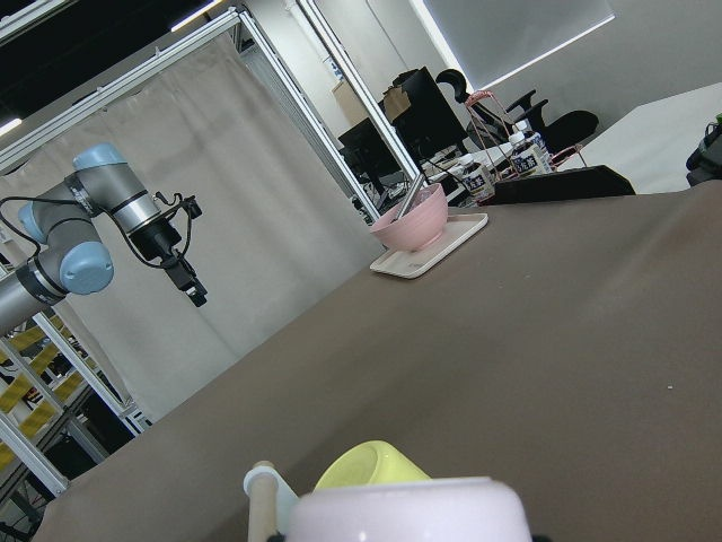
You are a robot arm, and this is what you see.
Less than 400 mm between the lens and the spot at pixel (271,419)? Answer yes or no.
No.
what's the real distance the spot at pixel (196,80) to the spot at pixel (18,444)
1253 mm
Which of the spot at pixel (169,242) or the spot at pixel (196,80) is the shorter distance from the camera?
the spot at pixel (169,242)
